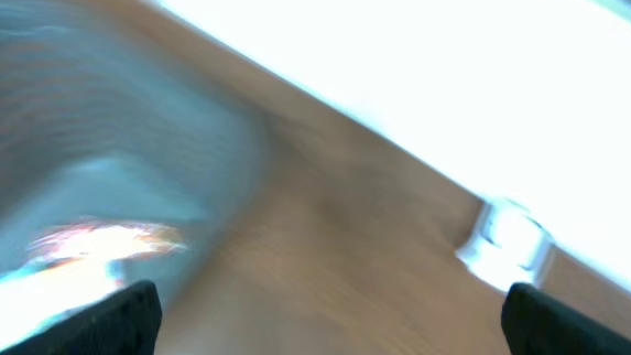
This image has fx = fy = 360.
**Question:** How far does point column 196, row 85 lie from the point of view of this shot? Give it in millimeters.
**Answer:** 663 mm, roughly.

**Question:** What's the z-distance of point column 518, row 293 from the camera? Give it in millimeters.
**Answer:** Its depth is about 87 mm.

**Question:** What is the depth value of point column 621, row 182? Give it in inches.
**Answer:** That's 19.6 in.

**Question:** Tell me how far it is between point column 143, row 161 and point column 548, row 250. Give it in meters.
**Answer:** I'd say 0.736 m.

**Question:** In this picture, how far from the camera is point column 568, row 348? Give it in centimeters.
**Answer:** Somewhere near 6.9 cm.

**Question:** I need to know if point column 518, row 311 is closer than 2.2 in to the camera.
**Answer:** No

